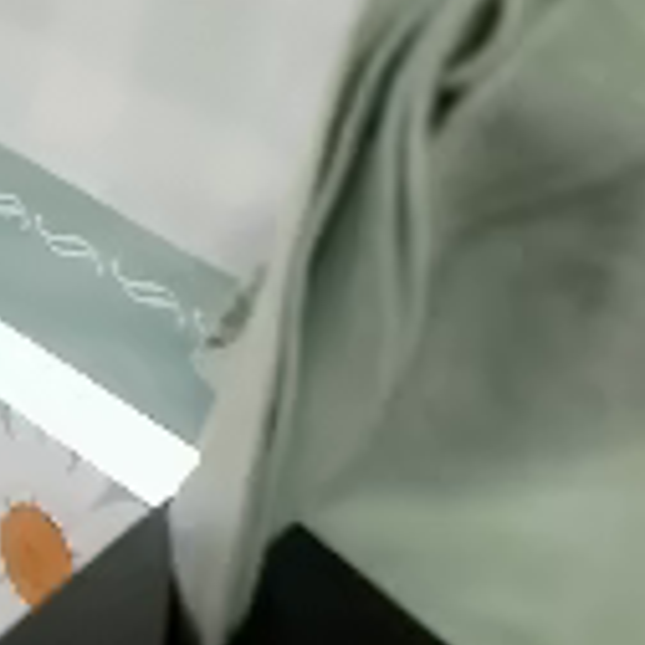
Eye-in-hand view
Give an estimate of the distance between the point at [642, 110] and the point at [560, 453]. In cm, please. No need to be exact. 8 cm
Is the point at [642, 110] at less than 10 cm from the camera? no
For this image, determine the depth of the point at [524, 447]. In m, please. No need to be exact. 0.28 m
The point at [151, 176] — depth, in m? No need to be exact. 0.35 m
